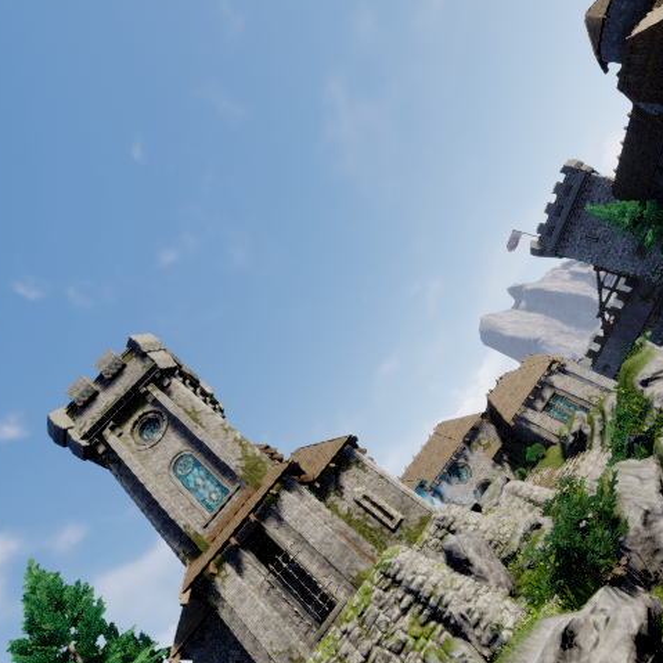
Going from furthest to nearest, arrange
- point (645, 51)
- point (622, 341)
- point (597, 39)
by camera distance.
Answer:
point (622, 341) → point (597, 39) → point (645, 51)

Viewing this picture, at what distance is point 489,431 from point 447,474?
5.45 m

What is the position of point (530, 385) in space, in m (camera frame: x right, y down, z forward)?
(16.91, 4.74, 37.30)

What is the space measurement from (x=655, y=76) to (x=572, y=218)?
29.6 m

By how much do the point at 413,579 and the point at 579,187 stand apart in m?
55.8

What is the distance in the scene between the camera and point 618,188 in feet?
133

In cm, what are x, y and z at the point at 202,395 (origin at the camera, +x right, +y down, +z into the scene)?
(-849, 432, 2896)

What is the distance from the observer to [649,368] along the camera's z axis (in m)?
16.0

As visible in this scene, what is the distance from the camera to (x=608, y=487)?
9.43 m

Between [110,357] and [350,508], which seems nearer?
[350,508]

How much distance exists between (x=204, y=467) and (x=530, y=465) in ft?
87.4

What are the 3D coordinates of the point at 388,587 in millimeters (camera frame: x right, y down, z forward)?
(2049, 9332, 15374)

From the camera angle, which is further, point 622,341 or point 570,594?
point 622,341

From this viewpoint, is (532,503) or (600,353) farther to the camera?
(600,353)

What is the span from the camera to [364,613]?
598 inches

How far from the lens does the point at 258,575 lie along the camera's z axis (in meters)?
17.6

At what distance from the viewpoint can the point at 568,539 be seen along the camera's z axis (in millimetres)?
7655

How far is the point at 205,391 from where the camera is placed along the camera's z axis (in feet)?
97.3

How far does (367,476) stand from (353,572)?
5.79 metres

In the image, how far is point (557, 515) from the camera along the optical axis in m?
17.0

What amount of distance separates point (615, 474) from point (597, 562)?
6.63ft

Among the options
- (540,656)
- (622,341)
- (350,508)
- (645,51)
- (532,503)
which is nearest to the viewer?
(540,656)

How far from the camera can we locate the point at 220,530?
1916 centimetres
